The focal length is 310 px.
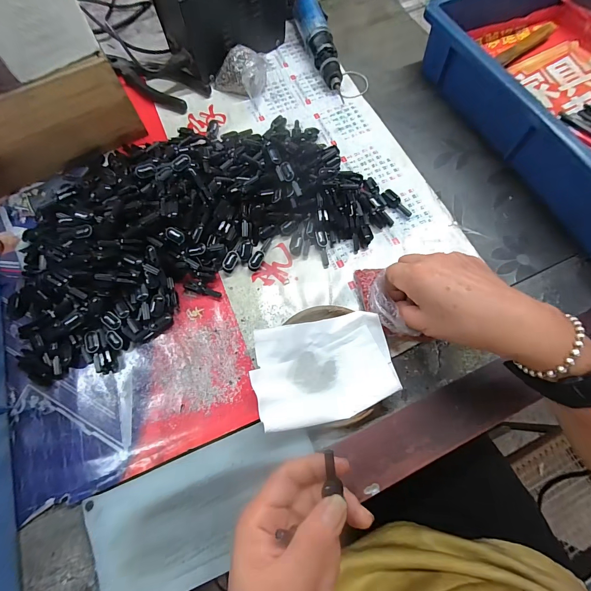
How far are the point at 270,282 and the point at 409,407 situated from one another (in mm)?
189

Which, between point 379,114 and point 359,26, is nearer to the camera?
point 379,114

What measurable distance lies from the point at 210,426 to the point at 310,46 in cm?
51.4

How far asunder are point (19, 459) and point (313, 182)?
1.318ft

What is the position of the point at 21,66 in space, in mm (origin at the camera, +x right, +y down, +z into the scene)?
(-270, -226, 303)

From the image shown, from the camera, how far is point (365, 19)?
0.489 metres

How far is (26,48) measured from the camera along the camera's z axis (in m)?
0.296

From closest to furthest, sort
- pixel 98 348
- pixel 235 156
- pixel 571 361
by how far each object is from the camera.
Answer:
pixel 571 361 < pixel 98 348 < pixel 235 156

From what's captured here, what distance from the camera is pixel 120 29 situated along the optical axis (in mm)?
488

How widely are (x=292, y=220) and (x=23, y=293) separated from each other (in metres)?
0.304

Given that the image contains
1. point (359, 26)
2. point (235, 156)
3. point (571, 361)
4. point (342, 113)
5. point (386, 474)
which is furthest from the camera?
point (359, 26)

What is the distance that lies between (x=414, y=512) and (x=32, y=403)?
463mm

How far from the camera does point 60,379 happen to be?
30.9 cm

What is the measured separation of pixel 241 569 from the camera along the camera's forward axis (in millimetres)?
188

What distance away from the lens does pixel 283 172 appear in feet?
1.163

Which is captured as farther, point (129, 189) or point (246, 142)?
point (246, 142)

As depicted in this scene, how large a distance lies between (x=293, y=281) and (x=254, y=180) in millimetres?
127

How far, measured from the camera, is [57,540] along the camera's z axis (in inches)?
10.34

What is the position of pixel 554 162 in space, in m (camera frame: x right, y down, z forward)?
(0.274, -0.141, 0.325)

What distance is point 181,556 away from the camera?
0.249m

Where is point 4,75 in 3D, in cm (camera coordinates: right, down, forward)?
(-29.8, -22.5, 31.5)

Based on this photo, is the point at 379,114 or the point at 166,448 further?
the point at 379,114

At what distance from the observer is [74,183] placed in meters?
0.355
